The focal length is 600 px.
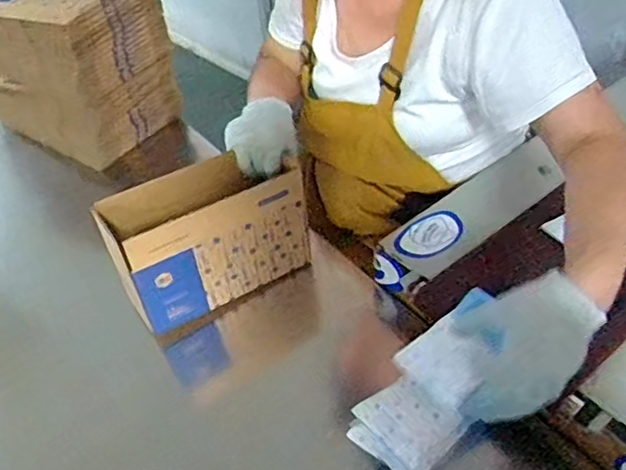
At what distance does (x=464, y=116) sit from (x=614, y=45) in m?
0.83

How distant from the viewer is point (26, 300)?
3.163 feet

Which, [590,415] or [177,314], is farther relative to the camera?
[177,314]

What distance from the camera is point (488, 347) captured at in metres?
0.60

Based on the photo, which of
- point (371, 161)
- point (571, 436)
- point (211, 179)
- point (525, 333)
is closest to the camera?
point (525, 333)

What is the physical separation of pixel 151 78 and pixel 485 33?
647 mm

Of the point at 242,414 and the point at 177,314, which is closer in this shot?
the point at 177,314

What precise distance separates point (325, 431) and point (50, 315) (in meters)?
0.48

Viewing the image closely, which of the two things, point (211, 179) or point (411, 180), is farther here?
point (411, 180)

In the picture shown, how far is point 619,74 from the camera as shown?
146.4 cm

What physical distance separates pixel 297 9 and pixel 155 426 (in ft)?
2.27

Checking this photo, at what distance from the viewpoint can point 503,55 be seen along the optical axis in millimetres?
697

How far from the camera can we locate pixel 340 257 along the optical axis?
879 mm

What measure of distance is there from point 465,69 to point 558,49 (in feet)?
0.34

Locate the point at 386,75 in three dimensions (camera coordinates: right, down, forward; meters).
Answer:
(0.096, -0.210, 0.786)

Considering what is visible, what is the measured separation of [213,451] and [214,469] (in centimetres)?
3.0

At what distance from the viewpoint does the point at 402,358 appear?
0.65m

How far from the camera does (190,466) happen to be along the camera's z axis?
0.98 m

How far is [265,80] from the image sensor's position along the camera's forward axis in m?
0.98

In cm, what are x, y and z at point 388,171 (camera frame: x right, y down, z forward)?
(11.4, -9.5, 90.1)

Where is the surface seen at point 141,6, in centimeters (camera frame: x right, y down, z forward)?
(-28.8, -38.4, 101.1)

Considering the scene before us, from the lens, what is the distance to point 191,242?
735 mm

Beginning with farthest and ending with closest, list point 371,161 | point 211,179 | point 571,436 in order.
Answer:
point 371,161 > point 211,179 > point 571,436
